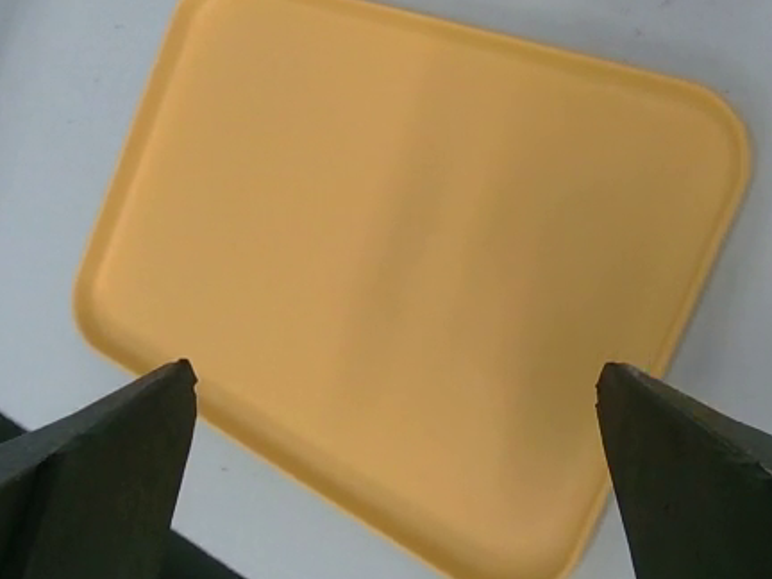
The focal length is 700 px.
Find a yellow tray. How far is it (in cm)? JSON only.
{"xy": [399, 222], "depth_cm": 32.9}
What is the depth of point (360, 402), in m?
0.329
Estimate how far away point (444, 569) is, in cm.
29.6
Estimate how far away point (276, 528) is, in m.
0.344
